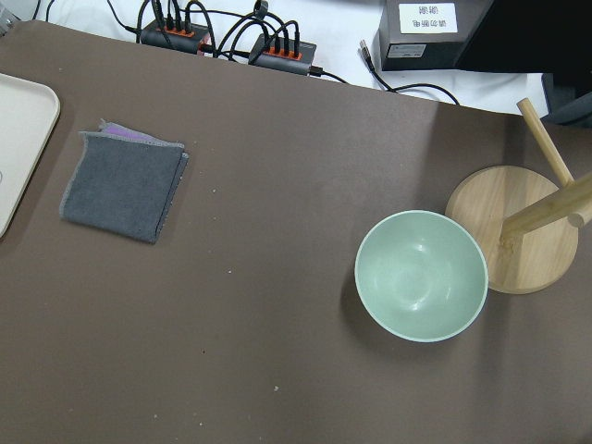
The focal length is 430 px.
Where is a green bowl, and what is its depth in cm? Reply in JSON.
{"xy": [420, 264], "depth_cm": 47.7}
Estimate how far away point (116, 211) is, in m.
0.507
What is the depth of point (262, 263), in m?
0.497
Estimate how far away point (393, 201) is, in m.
0.511
